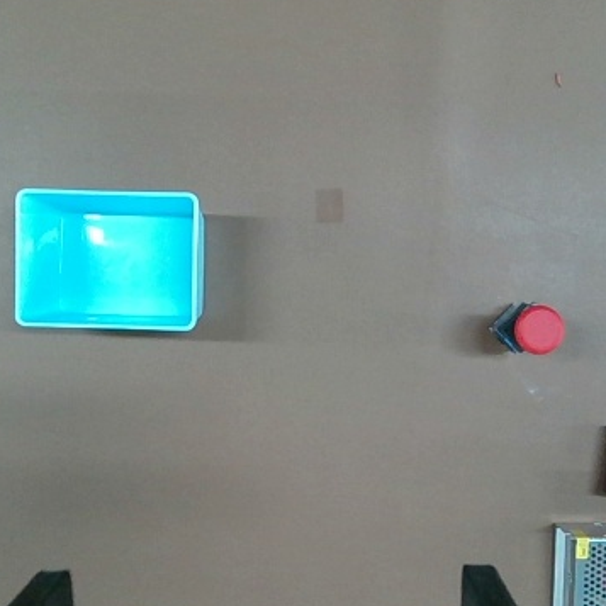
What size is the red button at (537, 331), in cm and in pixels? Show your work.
Real size ≈ 3.9 cm
Edge pixels: (522, 347), (557, 312)
Size in pixels = √((557 − 522)² + (347 − 312)²) = 49 px
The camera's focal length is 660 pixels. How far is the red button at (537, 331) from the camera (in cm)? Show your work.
Distance from the camera = focal length × real size ÷ size in pixels = 660 × 3.9 ÷ 49 = 52.5 cm
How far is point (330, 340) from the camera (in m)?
0.594
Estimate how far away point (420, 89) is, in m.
0.578
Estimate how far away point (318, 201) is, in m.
0.586
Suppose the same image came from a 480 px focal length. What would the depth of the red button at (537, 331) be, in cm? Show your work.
Distance from the camera = focal length × real size ÷ size in pixels = 480 × 3.9 ÷ 49 = 38.2 cm
